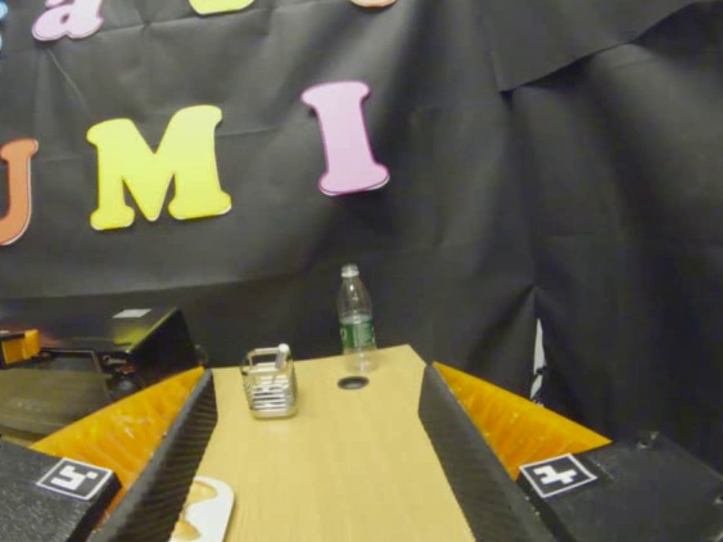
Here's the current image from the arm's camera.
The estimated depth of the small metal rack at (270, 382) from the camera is 61 centimeters.
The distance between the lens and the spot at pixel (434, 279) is 99 centimeters.
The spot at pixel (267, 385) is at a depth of 61 centimeters.
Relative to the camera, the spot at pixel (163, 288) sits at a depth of 88 centimeters.
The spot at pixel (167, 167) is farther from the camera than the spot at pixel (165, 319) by 32 centimeters.
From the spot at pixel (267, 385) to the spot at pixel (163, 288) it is 44 centimeters.
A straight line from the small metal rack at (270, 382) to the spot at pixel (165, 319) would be 19 centimeters long.
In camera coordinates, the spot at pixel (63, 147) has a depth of 80 centimeters.
